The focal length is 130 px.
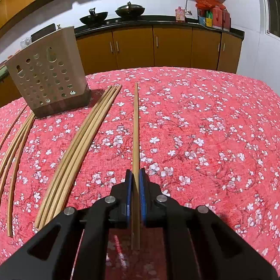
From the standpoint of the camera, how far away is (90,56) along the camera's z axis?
3.385ft

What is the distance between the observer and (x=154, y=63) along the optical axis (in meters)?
1.20

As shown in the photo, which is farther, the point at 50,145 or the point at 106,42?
the point at 106,42

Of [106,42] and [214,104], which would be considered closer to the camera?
[214,104]

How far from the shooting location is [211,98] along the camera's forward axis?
0.21 metres

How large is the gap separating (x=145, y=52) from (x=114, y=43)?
0.31 metres

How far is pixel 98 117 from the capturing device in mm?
185

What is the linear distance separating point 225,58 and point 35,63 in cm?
177.1

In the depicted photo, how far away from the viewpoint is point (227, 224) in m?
0.09

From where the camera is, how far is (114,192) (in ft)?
0.28

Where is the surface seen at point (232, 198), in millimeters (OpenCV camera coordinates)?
(95, 59, 102)

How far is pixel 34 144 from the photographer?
0.542 ft

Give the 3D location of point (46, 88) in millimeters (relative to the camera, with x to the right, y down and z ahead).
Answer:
(-158, -88, 172)

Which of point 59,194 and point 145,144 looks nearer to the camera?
point 59,194

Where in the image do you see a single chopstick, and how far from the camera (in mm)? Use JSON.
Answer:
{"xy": [136, 134], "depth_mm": 159}

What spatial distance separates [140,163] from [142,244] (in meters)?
0.08

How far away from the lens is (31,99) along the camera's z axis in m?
0.18

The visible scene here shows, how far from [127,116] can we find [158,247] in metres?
0.17
